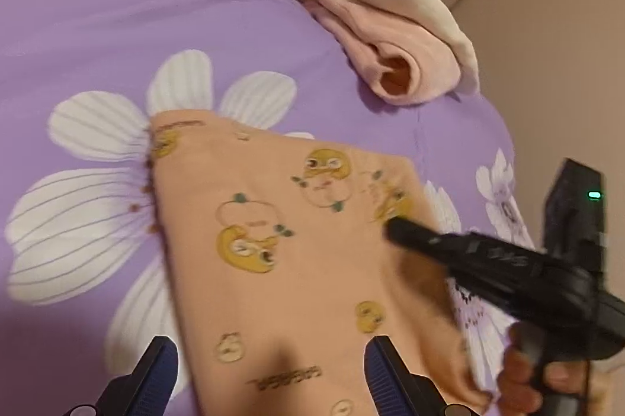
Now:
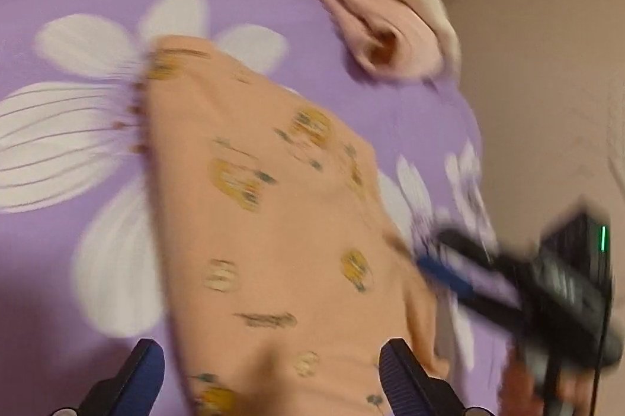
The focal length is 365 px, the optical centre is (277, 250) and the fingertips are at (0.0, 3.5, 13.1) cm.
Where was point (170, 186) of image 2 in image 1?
[180, 266]
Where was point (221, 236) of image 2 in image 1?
[230, 310]
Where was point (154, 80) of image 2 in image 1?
[158, 158]
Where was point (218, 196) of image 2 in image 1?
[226, 269]
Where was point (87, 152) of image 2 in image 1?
[108, 239]
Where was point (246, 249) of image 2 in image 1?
[257, 315]
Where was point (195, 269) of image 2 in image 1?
[207, 344]
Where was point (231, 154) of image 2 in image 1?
[238, 221]
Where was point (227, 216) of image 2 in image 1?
[235, 288]
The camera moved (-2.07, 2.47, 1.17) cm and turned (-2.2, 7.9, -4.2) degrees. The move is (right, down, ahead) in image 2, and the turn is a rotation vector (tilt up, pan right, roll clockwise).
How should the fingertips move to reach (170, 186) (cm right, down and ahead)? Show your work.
Same point in image 1: (180, 266)
Lens distortion: small
Without the rotation = (180, 266) rotated by (2.2, -7.9, 4.2) degrees = (123, 243)
Shift in y = 243 - 186 = 57 px
Pixels from centre = 243 - 250 = -7 px
Depth = (focal length * move down - pixels from centre * move ahead) / shift = (365 * 2.47 - (-7) * 1.17) / 57 = (901.55 - (-8.19)) / 57 = 909.74 / 57 = 16.0 cm
Right of the camera ≈ -4.9 cm
Down from the camera ≈ -2.9 cm
From the fingertips = (right, down, depth) - fingertips = (-4.9, -2.9, 16.0) - (0.0, 3.5, 13.1) = (-4.9, -6.4, 2.9) cm
Between the fingers? no
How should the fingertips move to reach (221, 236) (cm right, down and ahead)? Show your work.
Same point in image 1: (230, 310)
Lens distortion: small
Without the rotation = (230, 310) rotated by (2.2, -7.9, 4.2) degrees = (174, 292)
Shift in y = 292 - 236 = 56 px
Pixels from centre = 292 - 250 = 42 px
Depth = (focal length * move down - pixels from centre * move ahead) / shift = (365 * 2.47 - 42 * 1.17) / 56 = (901.55 - 49.14) / 56 = 852.41 / 56 = 15.2 cm
Right of the camera = (x - centre x) * depth / focal length = (221 - 277) * 15.2 / 365 = -2.3 cm
Down from the camera = (y - centre y) * depth / focal length = (236 - 250) * 15.2 / 365 = -0.6 cm
From the fingertips = (right, down, depth) - fingertips = (-2.3, -0.6, 15.2) - (0.0, 3.5, 13.1) = (-2.3, -4.1, 2.1) cm
Between the fingers? no
